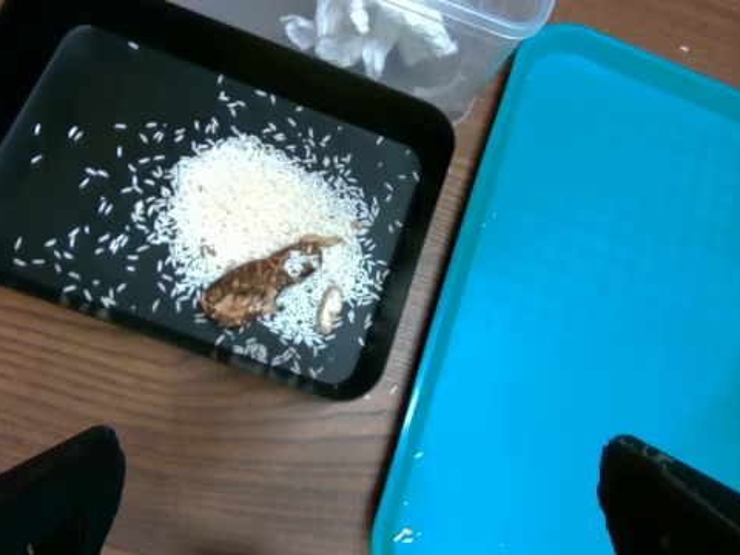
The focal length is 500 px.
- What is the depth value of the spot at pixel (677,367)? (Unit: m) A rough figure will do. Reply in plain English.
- About 0.34 m.
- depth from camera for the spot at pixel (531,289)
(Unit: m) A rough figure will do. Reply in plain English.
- Depth: 0.33 m.
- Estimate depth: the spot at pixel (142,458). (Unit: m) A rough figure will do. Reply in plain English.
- Roughly 0.27 m.
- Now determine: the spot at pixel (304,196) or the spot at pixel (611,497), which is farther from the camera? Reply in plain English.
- The spot at pixel (304,196) is further away.
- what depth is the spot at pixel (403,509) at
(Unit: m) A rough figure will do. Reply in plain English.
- Looks like 0.29 m.
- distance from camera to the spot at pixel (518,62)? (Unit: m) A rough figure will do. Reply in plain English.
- The spot at pixel (518,62) sits about 0.36 m away.
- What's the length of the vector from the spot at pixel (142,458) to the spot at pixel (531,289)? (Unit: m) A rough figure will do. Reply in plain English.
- My estimate is 0.26 m.
